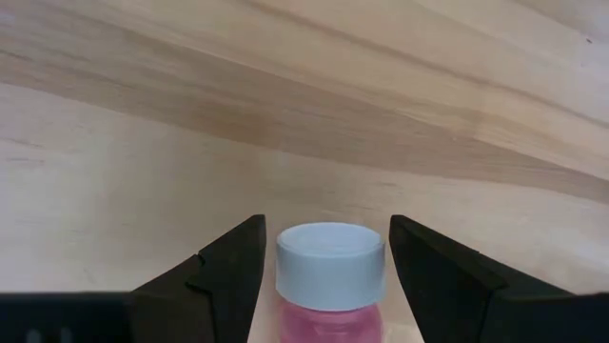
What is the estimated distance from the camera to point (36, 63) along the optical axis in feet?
0.327

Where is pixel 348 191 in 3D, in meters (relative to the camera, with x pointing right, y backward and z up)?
(0.020, -0.130, -0.008)

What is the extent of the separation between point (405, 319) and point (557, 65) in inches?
5.64

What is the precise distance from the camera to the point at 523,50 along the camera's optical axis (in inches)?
5.65

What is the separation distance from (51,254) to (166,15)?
0.304 feet

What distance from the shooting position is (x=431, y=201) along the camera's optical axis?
0.461 ft

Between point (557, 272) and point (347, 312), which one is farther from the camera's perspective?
point (557, 272)

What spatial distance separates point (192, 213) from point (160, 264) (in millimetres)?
22

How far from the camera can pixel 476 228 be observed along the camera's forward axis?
0.486 feet

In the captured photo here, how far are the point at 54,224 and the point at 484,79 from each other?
183mm

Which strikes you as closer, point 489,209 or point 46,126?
point 46,126

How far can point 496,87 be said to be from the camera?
142 millimetres

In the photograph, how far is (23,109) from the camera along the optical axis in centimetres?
10.0

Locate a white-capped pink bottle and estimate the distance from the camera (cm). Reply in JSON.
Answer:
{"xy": [330, 276], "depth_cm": 9.4}

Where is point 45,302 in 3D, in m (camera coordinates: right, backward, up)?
(-0.029, -0.034, -0.015)

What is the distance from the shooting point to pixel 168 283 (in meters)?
0.060

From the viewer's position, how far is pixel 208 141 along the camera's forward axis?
4.52 inches
